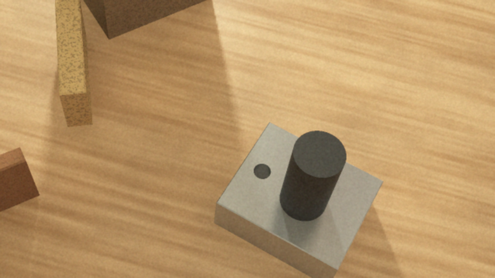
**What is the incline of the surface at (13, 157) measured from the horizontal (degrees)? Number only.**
0

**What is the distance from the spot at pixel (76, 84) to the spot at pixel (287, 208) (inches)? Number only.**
5

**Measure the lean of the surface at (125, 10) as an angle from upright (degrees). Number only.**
0

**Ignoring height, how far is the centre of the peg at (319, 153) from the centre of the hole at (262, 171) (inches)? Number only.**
1

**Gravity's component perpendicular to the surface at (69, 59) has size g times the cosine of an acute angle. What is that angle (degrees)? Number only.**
0

